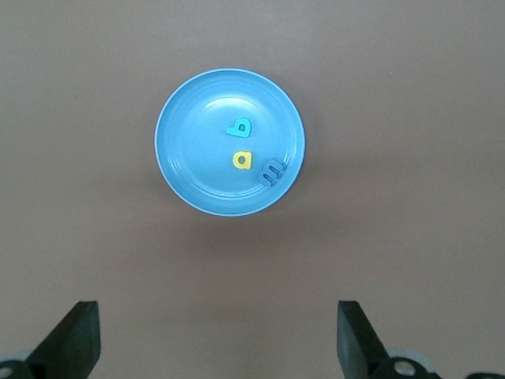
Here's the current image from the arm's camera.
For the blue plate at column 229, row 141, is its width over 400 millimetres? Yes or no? no
